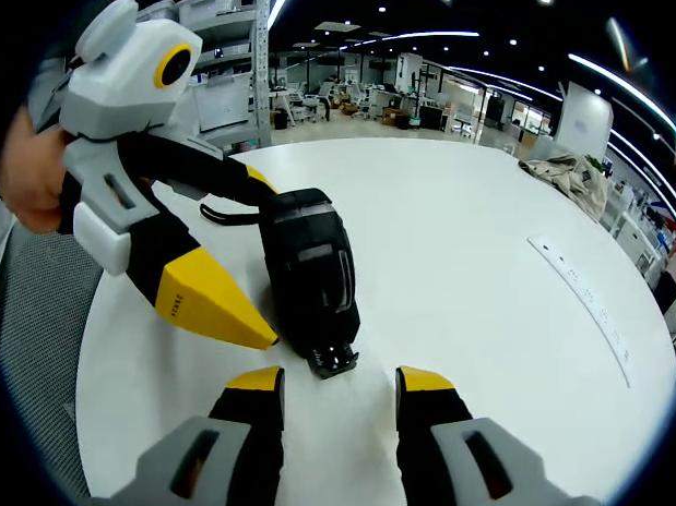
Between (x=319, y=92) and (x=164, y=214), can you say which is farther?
(x=319, y=92)

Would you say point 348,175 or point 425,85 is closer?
point 348,175

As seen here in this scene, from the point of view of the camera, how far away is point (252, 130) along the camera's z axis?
794mm

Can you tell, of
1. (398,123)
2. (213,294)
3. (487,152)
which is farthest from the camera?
(398,123)

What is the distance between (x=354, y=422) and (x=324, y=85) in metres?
5.075

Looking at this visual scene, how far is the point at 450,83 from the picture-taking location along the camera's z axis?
3.887 meters

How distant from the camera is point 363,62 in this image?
433.3cm

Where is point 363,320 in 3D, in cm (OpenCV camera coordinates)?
(1.8, 5.0, 16.5)

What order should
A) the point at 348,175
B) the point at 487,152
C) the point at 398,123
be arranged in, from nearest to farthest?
the point at 348,175, the point at 487,152, the point at 398,123

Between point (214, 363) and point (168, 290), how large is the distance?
10.1 centimetres

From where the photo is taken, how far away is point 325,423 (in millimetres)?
110

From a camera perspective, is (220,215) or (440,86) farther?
(440,86)

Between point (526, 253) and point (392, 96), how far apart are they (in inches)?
198.13

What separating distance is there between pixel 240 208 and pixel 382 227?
178mm

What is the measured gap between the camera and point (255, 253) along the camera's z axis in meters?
0.215

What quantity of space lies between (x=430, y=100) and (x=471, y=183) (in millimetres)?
5079

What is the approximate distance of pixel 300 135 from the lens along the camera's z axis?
309.4 centimetres

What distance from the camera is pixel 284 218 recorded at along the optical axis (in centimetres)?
11.5

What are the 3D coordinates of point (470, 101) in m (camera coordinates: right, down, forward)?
(3.136, -3.673, 4.000)

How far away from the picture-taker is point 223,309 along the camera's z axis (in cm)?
7.2

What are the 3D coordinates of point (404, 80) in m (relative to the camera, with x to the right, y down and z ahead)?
(1.517, -4.038, 4.104)

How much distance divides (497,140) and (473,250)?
5647mm

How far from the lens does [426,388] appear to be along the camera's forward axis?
0.076 m
